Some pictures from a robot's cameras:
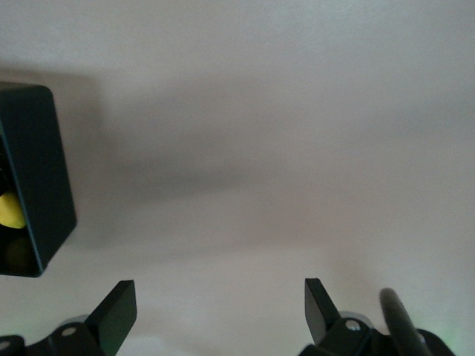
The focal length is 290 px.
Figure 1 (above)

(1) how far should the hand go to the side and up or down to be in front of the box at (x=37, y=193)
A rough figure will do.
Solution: 233 mm left / 21 mm up
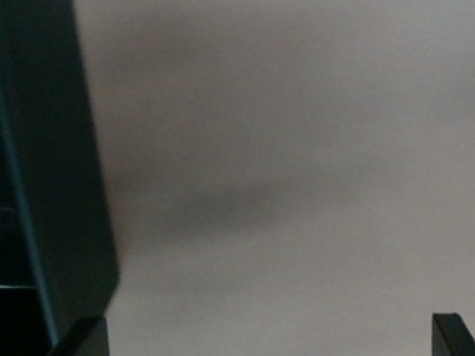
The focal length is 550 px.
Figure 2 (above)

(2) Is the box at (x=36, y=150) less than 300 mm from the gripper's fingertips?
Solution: Yes
